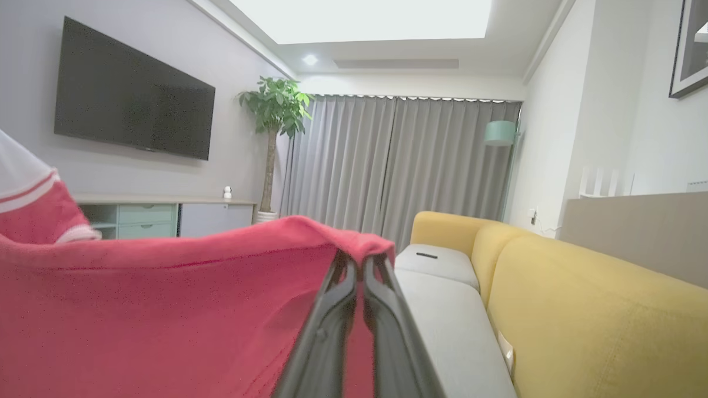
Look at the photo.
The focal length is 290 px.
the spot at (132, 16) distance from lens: 223.0 cm
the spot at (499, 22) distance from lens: 265.0 cm
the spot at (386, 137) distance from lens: 403.2 cm
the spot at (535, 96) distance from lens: 287.4 cm
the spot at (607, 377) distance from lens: 42.4 cm
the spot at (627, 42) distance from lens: 154.1 cm
